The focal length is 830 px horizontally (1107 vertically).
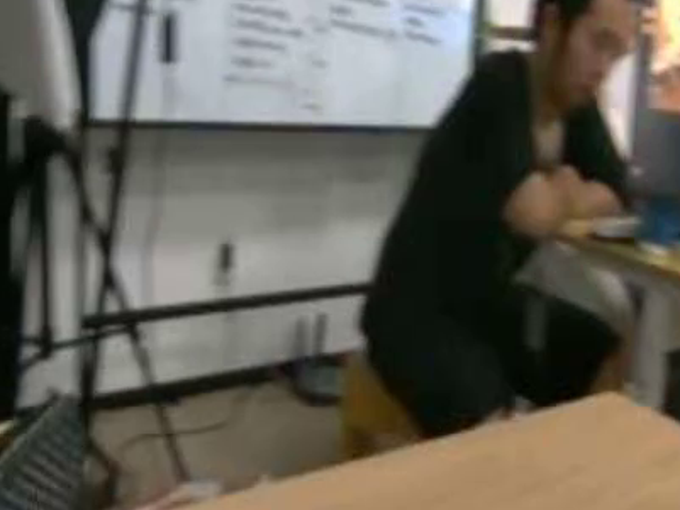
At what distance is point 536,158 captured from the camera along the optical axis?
1.800m

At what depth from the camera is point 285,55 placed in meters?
2.631

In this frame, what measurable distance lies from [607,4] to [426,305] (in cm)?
61.8

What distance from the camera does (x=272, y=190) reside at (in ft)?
9.751

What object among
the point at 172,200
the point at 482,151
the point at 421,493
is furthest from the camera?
the point at 172,200

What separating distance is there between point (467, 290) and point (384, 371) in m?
0.255

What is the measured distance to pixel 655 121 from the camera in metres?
1.507

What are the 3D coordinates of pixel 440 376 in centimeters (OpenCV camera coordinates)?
(21.9, 20.3, 181.0)

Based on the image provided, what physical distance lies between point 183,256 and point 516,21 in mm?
1445

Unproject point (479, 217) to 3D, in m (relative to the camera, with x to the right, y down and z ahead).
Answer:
(0.303, -0.059, 1.812)

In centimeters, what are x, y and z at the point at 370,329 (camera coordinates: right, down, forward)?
(7.3, 13.8, 199.7)

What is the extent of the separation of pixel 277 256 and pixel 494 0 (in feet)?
3.572

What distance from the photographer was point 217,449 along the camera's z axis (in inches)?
103.79

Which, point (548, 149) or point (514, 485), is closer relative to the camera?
point (514, 485)

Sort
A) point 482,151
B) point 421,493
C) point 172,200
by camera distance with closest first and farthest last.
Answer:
1. point 421,493
2. point 482,151
3. point 172,200

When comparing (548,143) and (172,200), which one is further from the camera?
(172,200)

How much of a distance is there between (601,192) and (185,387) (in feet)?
5.439

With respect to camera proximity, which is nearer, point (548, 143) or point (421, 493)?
point (421, 493)

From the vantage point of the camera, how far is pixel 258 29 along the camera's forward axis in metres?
2.563

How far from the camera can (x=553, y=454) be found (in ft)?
2.679

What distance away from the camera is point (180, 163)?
9.056ft

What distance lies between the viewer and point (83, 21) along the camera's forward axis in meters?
1.099

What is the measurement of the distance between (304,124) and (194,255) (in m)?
0.516
